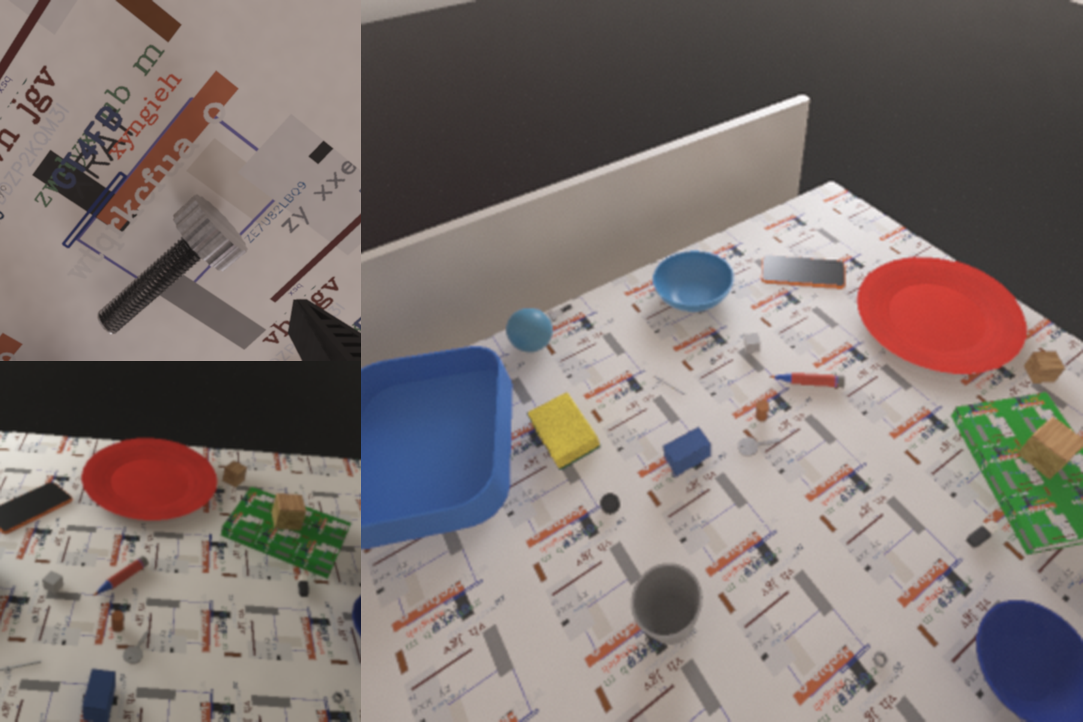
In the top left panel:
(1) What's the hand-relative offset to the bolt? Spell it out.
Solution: Right: three centimetres, then up: one centimetre, then forward: four centimetres
